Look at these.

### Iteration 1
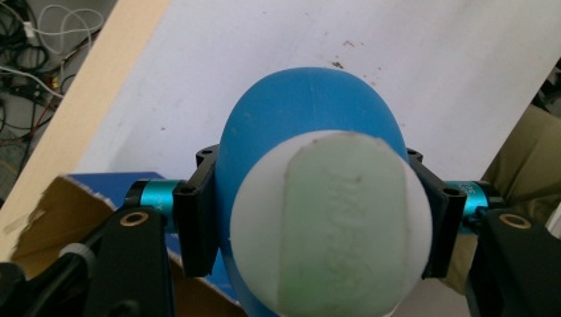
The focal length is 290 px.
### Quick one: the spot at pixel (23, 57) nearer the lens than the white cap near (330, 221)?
no


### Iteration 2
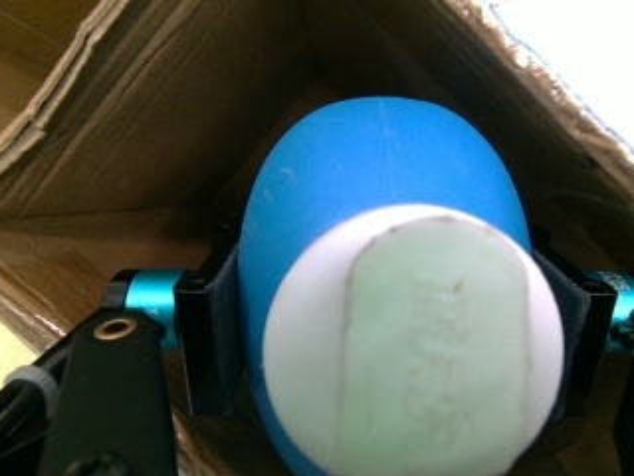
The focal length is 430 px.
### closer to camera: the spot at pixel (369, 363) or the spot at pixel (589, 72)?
the spot at pixel (369, 363)

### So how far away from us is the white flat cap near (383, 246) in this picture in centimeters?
5.9 centimetres

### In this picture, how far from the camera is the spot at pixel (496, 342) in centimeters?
6.0 centimetres


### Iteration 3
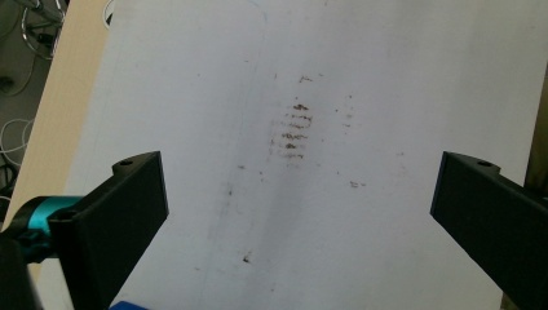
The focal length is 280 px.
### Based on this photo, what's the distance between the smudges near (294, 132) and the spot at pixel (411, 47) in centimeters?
15.9 centimetres

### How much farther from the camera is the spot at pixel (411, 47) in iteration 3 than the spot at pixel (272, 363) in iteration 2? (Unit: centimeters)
24.3 centimetres

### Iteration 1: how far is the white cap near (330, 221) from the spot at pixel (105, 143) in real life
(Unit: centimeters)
46.6 centimetres

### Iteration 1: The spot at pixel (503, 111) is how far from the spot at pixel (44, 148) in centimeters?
68.3 centimetres

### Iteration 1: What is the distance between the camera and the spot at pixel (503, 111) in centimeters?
37.0 centimetres

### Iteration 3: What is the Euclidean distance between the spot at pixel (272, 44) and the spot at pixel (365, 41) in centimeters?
10.5 centimetres

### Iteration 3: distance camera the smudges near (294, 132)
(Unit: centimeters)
31.6 centimetres

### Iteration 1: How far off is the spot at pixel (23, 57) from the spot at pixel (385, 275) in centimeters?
163.8 centimetres

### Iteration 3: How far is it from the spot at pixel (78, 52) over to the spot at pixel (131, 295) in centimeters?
32.7 centimetres

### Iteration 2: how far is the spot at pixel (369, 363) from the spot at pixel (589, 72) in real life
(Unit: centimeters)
23.4 centimetres

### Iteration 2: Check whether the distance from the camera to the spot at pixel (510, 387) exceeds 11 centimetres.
no

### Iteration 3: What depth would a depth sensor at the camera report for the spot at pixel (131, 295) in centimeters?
32.5 centimetres

